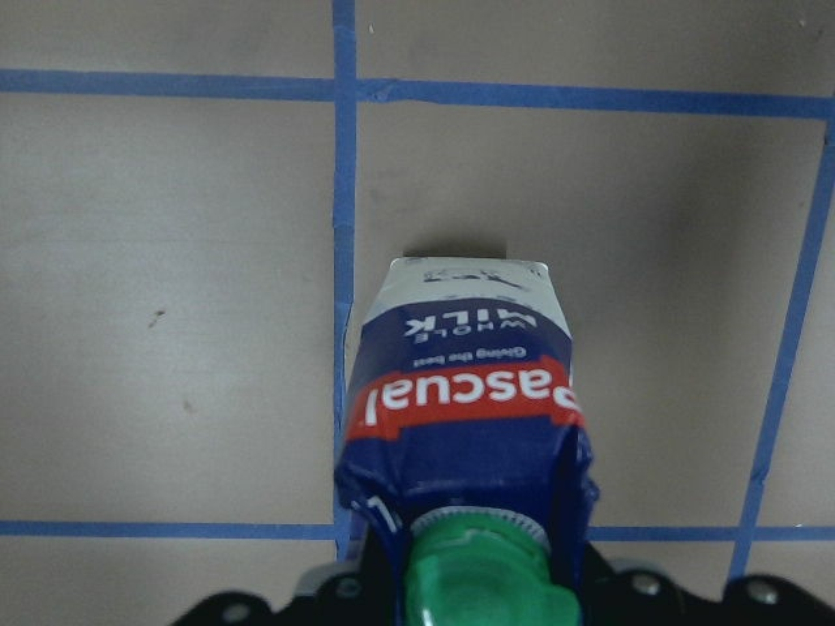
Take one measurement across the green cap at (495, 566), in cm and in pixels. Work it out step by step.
Physical size ≈ 2.9 cm
Edge pixels: (409, 566), (547, 566)
Size in the image = 547 − 409 = 138 px
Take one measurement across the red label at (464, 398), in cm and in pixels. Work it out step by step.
Physical size ≈ 5.5 cm
Edge pixels: (353, 406), (571, 391)
Size in the image = √((571 − 353)² + (406 − 391)²) = 219 px
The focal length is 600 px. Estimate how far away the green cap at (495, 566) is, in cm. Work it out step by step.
Distance from the camera = focal length × physical size / size in the image = 600 × 2.9 / 138 = 12.6 cm
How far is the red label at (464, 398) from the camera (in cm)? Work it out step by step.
Distance from the camera = focal length × physical size / size in the image = 600 × 5.5 / 219 = 15.1 cm
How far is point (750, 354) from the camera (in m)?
0.326
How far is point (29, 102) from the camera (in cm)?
27.5
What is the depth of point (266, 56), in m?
0.274
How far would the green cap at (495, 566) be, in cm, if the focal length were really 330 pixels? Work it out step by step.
Distance from the camera = focal length × physical size / size in the image = 330 × 2.9 / 138 = 6.9 cm
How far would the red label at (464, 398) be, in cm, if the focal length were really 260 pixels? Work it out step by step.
Distance from the camera = focal length × physical size / size in the image = 260 × 5.5 / 219 = 6.5 cm
